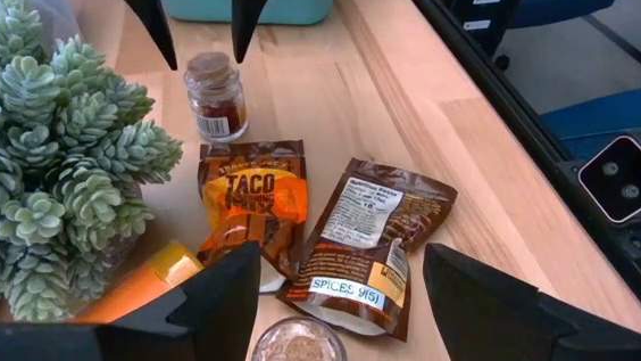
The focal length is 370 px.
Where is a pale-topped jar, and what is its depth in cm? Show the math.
Location: (297, 358)
Edges: (252, 357), (346, 357)
Size in the image = 346 - 252 = 94 px
Actual size ~ 3.7 cm
Depth = focal length * actual size / size in the image = 370 * 3.7 / 94 = 14.6 cm
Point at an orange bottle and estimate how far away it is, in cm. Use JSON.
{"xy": [149, 285], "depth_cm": 17.4}
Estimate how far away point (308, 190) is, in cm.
26.4
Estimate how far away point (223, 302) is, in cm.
7.2
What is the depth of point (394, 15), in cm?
41.3
